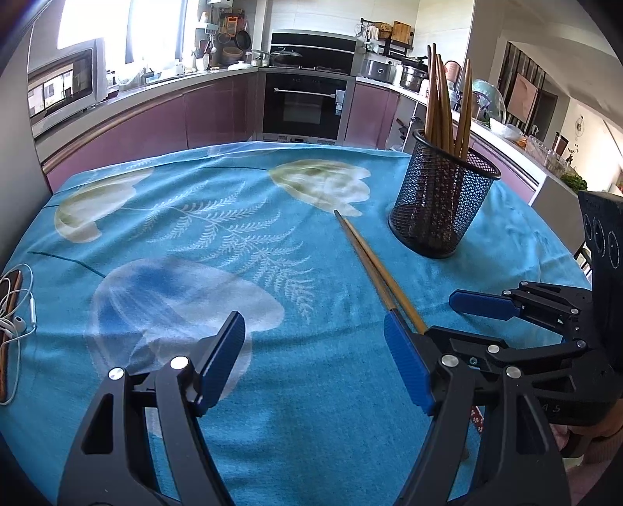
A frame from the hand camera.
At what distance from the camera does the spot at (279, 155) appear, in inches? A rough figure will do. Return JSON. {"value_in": 12}
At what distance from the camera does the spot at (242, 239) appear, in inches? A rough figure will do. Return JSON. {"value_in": 7}
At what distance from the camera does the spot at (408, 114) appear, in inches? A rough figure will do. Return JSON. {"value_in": 60}
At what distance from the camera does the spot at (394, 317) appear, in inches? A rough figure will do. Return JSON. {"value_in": 4}
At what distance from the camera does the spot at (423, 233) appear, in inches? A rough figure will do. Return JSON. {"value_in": 8}
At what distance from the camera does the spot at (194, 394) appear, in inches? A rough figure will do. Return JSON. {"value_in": 2}
